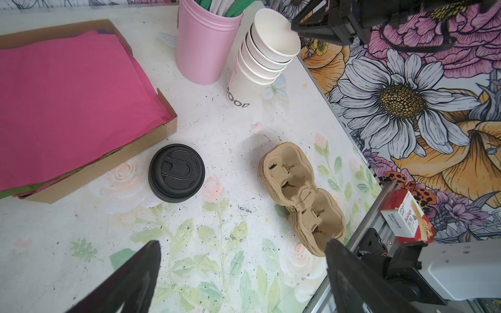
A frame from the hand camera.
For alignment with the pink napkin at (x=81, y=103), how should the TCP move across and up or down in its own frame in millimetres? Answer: left 247; up 29
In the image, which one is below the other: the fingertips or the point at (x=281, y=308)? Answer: the point at (x=281, y=308)
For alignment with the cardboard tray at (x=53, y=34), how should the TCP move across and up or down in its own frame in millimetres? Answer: left 298; up 118
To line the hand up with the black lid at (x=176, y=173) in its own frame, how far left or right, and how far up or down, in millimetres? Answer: left 111; down 70
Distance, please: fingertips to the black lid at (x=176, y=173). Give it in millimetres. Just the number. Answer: 221
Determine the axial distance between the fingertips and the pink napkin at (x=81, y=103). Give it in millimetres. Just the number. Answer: 204
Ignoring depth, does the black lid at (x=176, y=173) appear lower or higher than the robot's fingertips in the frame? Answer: higher
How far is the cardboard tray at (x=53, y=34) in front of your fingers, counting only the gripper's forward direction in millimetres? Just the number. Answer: 258
